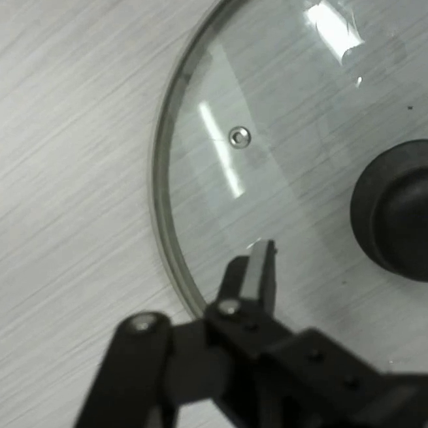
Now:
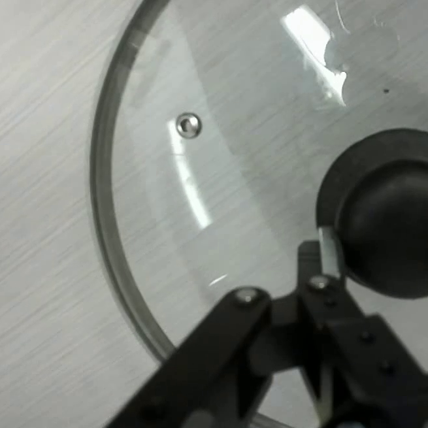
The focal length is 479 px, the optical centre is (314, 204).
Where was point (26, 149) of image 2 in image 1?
out of view
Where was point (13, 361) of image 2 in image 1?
out of view
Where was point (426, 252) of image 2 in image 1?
moved
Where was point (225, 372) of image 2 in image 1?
on the gripper
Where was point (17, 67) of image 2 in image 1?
out of view
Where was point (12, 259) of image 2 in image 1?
out of view
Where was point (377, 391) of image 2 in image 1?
on the gripper
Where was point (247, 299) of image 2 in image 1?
on the gripper
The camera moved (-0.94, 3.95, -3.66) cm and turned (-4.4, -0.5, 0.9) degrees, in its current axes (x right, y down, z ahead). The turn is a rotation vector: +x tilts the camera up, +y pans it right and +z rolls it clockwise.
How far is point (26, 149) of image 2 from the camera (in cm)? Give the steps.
Match in image 1: out of view, so can't triangulate
Depth ≈ 29.8 cm
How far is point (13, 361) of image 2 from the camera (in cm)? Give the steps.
Match in image 1: out of view, so can't triangulate
Depth ≈ 35.8 cm
